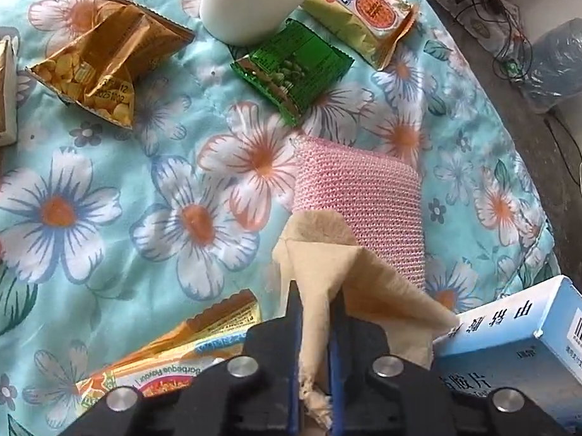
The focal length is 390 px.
Input: Which of the floral-covered table at (62, 207) and the crumpled tan cloth at (378, 295) is at the front, depth-wise? Answer in JSON.
Output: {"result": "crumpled tan cloth"}
Input: Width of the green packet at (293, 68) please. (in inches) Answer in JSON.
Output: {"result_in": 2.0}
Input: Which lies at a shorter distance from the camera: the yellow snack packet at (365, 14) or the green packet at (293, 68)? Answer in JSON.
Output: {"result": "green packet"}
